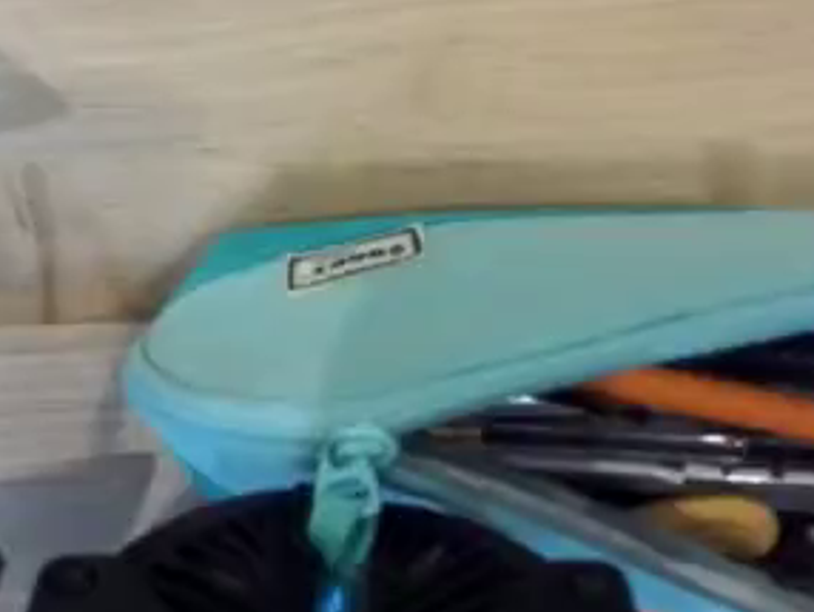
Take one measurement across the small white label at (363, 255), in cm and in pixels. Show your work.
Physical size ≈ 2.9 cm
Opposite edges: (289, 274), (421, 242)
Apparent size = √((421 - 289)² + (274 - 242)²) = 136 px
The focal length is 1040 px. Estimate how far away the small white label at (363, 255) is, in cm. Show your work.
Distance from the camera = focal length × physical size / apparent size = 1040 × 2.9 / 136 = 22.2 cm
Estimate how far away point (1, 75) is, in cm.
29.3
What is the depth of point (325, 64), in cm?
28.5
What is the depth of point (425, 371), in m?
0.200
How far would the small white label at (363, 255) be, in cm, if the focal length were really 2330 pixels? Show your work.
Distance from the camera = focal length × physical size / apparent size = 2330 × 2.9 / 136 = 49.7 cm
